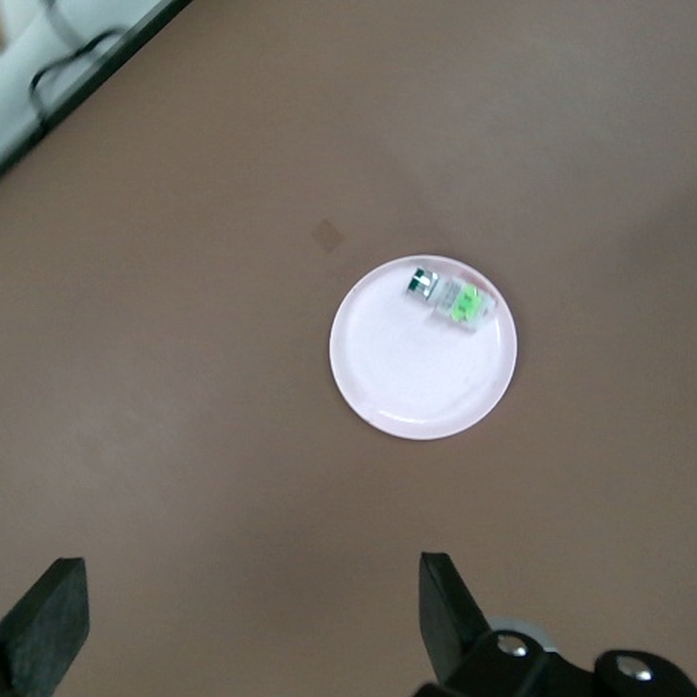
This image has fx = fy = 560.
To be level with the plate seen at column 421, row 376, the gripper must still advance 42 cm.
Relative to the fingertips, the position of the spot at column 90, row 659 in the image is lower.
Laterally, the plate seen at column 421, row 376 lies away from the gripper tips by 14 cm to the right.
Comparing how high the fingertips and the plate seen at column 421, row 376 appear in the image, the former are lower.
